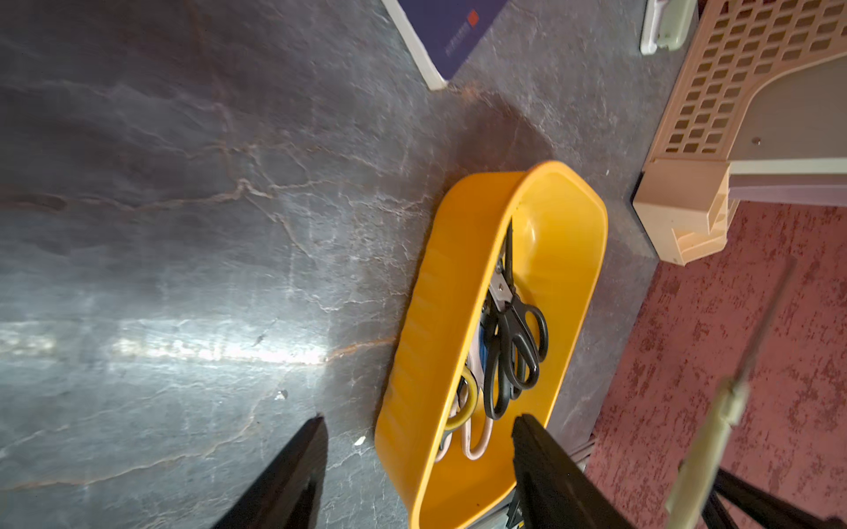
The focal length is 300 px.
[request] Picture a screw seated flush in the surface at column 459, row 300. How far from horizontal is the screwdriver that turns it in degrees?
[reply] 11
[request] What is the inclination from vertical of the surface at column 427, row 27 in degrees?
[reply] 85
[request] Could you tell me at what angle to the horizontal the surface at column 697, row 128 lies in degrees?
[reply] 89
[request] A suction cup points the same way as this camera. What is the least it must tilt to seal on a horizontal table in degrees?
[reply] 44
